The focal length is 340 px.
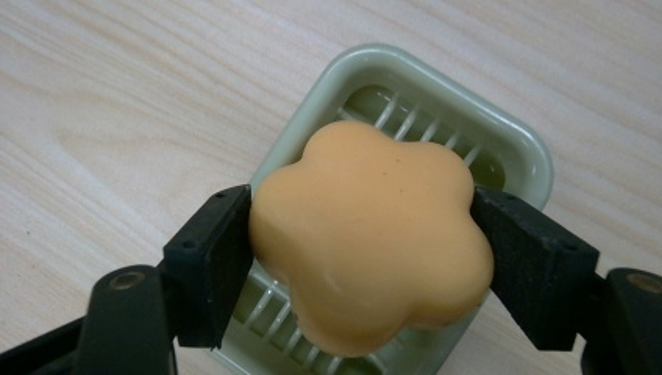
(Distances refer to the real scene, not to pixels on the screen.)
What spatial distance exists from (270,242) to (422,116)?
80 mm

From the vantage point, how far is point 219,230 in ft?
0.234

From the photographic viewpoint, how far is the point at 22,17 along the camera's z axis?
0.161 meters

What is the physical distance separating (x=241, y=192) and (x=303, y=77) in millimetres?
80

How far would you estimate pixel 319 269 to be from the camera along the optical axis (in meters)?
0.070

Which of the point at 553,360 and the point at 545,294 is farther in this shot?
the point at 553,360

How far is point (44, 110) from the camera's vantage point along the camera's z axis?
158mm

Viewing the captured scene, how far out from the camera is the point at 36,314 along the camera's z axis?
0.153 metres

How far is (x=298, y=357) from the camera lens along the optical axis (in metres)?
0.127

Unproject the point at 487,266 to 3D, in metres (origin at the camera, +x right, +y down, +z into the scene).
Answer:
(0.036, 0.018, 0.077)

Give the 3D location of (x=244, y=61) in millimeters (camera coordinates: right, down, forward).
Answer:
(-39, -56, 152)

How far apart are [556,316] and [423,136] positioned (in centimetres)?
7.8

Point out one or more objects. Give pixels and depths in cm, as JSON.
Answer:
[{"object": "orange flower-shaped soap", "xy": [372, 235], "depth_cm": 7.1}, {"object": "pale green slatted soap dish", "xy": [501, 152], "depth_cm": 11.8}]

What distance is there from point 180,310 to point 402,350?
0.080 metres

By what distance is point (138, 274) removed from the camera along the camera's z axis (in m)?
0.066

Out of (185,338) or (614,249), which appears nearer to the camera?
(185,338)

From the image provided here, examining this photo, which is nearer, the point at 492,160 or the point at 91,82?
the point at 492,160

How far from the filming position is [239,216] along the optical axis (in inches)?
3.24
